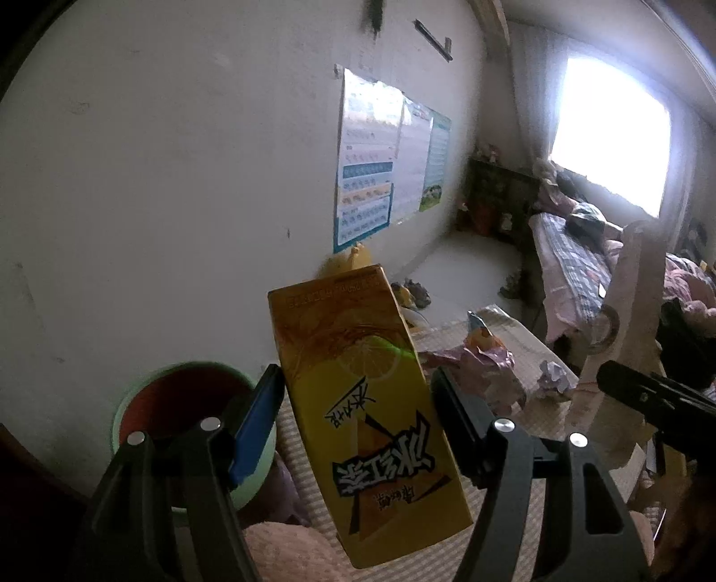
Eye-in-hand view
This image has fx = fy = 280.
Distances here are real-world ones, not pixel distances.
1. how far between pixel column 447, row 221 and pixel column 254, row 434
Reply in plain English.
224.9cm
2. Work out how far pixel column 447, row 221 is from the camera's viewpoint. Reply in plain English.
Maybe 208.1cm.
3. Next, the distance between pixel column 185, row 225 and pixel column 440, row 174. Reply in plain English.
Around 153.7cm.
